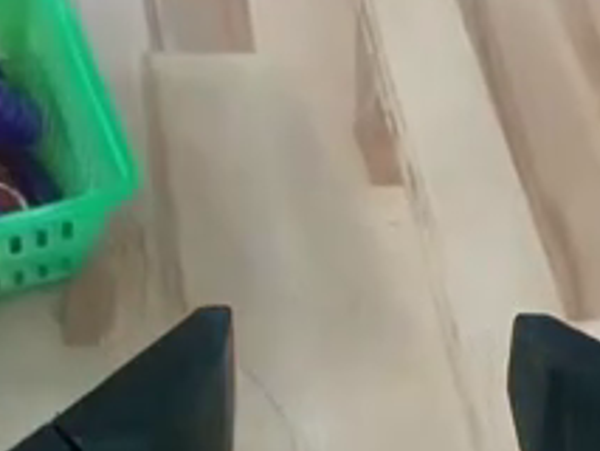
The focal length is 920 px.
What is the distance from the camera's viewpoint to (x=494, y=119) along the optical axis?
34.6 centimetres

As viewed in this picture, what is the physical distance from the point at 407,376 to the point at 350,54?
0.132m

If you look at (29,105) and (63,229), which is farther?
(29,105)

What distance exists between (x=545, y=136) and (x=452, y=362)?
0.347 ft

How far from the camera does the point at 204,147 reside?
1.042ft

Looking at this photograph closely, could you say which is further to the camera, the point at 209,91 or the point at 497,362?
the point at 209,91

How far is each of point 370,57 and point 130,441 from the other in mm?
296

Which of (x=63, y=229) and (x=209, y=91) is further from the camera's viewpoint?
(x=209, y=91)

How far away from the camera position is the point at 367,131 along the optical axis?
1.095ft

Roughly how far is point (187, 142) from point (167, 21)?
0.058 m

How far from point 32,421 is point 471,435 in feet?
0.423

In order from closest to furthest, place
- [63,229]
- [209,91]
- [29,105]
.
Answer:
[63,229]
[29,105]
[209,91]

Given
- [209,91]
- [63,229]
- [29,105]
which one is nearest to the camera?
[63,229]

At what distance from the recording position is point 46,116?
11.04 inches

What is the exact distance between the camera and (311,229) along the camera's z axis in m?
0.307

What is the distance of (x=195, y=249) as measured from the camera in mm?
296

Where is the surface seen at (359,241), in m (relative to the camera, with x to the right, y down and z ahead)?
(0.020, 0.005, 0.307)

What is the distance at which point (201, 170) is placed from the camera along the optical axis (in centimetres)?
31.2

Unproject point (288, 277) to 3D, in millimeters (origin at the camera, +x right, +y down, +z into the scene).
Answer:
(-4, 17, 296)

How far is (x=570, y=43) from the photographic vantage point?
14.78 inches

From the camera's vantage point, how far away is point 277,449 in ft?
0.869

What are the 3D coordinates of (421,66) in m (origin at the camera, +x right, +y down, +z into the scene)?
(0.047, -0.062, 0.355)

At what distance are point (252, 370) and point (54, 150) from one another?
90mm
